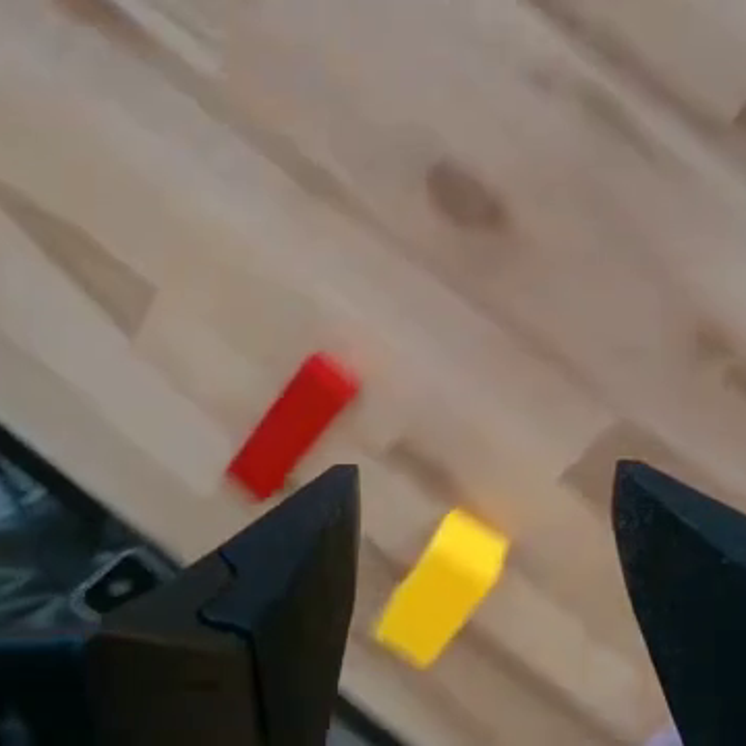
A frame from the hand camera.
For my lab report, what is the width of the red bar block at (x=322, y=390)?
I'd say 2.3 centimetres.
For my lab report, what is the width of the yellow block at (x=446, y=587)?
I'd say 2.9 centimetres.
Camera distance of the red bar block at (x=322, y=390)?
28.0 centimetres.
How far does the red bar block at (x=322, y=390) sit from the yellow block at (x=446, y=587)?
Close to 9.7 centimetres.
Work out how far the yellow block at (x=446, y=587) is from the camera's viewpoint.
Roughly 28.0 centimetres.
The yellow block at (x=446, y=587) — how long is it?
I'd guess 6.9 centimetres.
